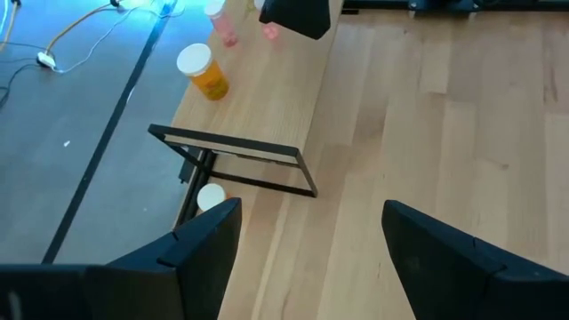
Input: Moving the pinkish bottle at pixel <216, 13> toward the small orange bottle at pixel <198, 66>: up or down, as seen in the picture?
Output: Down
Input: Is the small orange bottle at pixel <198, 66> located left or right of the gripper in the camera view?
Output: Left
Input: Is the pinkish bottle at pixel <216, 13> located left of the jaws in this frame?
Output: Yes
